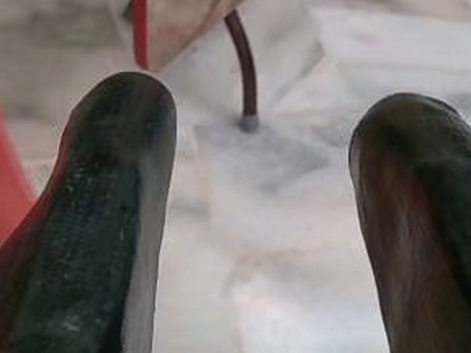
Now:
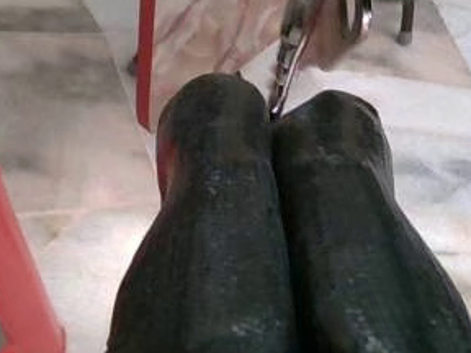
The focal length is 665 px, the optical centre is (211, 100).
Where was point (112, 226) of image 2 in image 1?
hidden
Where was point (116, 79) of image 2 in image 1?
[113, 25]
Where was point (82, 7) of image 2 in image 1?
out of view
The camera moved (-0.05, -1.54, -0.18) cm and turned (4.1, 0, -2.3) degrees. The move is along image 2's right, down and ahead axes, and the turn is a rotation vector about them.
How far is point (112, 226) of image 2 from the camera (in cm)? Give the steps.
In image 1: hidden, so can't triangulate
Estimated depth ≈ 87.9 cm
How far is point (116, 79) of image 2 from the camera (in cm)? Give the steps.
In image 1: (113, 25)
Lens distortion: small
Without the rotation = (113, 25) rotated by (-4.1, 0, 2.3) degrees = (116, 69)
Disparity in y = 69 - 79 = -10 px
Pixels from centre = 69 - 100 = -31 px
Depth = (focal length × move down - pixels from centre × move ahead) / disparity = (665 × (-1.54) - (-31) × (-0.18)) / (-10) = (-1024.1 - 5.58) / (-10) = -1029.68 / (-10) = 103.0 cm
